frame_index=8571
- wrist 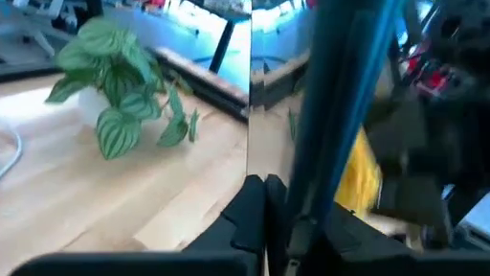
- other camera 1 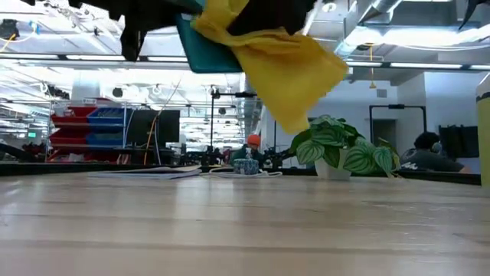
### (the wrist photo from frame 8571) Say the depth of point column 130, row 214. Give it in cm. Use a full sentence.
The distance between the lens and point column 130, row 214 is 36.9 cm.

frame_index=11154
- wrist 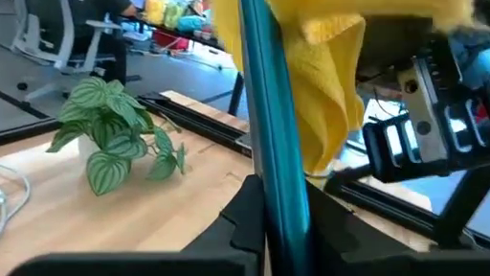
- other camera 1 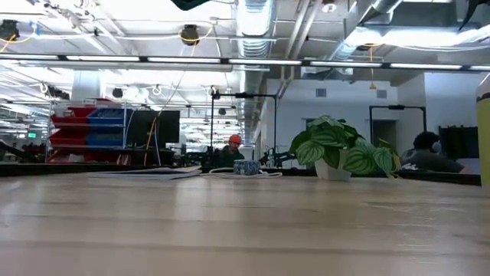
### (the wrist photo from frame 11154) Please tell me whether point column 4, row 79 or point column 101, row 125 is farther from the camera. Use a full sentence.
From the camera's viewpoint, the farther of point column 4, row 79 and point column 101, row 125 is point column 4, row 79.

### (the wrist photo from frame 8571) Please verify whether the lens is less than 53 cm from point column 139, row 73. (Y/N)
Y.

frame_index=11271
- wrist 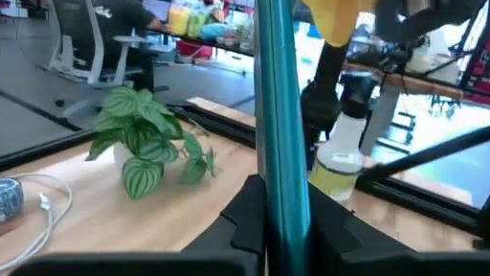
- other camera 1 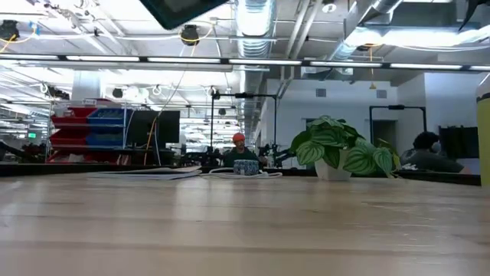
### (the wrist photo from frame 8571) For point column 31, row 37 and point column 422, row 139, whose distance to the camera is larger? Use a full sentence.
In terms of distance to the camera, between point column 31, row 37 and point column 422, row 139 the larger belongs to point column 31, row 37.

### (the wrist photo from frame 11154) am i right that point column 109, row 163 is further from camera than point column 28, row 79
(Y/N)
N.

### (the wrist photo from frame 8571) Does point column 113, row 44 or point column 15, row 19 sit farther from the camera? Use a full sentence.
Between point column 113, row 44 and point column 15, row 19, the more distant from the lens is point column 15, row 19.

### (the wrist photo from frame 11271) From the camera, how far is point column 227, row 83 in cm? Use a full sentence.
Judging by eye, point column 227, row 83 is 367.3 cm from the camera.

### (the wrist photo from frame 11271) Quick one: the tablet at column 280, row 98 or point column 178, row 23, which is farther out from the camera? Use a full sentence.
Given point column 178, row 23 and the tablet at column 280, row 98, the farther one from the lens is point column 178, row 23.

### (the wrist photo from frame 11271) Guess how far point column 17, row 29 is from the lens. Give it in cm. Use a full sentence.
Looking through the camera, point column 17, row 29 is about 386.1 cm away.

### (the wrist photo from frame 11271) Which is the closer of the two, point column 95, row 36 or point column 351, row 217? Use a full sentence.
Of point column 95, row 36 and point column 351, row 217, the camera is closer to point column 351, row 217.

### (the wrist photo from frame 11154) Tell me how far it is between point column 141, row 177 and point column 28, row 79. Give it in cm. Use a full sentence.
Point column 28, row 79 lies at a distance from point column 141, row 177 of about 270.5 cm.

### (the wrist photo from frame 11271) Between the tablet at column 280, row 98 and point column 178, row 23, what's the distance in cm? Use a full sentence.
The actual distance between the tablet at column 280, row 98 and point column 178, row 23 is close to 236.9 cm.

